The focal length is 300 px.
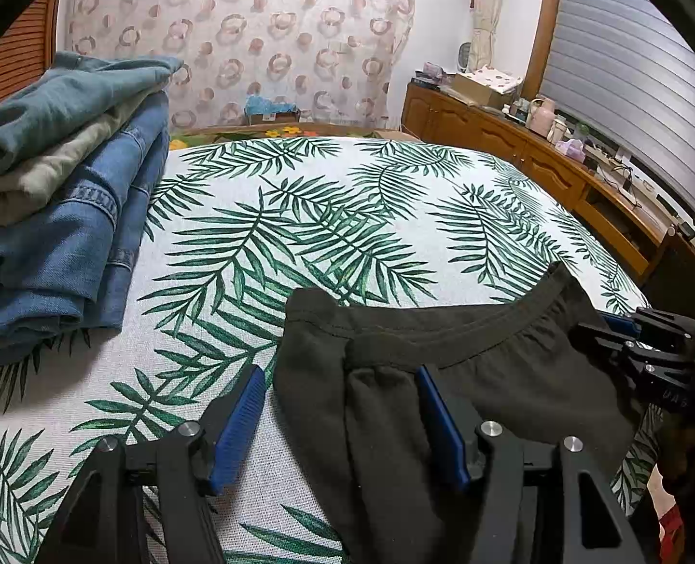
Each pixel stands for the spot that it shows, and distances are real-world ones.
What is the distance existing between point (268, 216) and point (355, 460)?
169 millimetres

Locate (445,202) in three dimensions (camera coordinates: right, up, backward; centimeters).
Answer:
(9.4, 7.7, -27.0)

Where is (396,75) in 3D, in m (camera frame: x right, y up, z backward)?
(0.360, 1.476, -1.742)

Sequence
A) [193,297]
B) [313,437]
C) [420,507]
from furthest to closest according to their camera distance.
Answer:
[193,297] > [313,437] > [420,507]

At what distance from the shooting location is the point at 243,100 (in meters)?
1.54

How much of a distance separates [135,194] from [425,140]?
2.03 m

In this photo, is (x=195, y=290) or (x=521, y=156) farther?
(x=521, y=156)

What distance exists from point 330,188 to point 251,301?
0.14 metres

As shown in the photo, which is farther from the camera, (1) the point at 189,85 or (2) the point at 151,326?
(1) the point at 189,85

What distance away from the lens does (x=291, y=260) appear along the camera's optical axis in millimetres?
178

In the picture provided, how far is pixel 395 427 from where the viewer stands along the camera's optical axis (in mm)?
102

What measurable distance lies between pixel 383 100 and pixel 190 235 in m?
2.09

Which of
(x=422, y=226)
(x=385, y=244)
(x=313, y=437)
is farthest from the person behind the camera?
(x=422, y=226)

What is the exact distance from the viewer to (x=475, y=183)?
0.33 m

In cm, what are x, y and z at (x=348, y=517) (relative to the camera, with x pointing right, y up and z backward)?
(0.1, -8.3, -8.1)

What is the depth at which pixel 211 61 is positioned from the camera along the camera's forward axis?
4.208ft

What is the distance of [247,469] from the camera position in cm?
9.2

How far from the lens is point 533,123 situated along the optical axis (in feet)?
4.21

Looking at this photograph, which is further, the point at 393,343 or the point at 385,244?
the point at 385,244

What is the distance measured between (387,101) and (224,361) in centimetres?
223.1

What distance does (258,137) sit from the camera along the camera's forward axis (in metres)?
1.07

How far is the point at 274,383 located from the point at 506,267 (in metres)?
0.19

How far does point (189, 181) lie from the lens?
0.766 ft
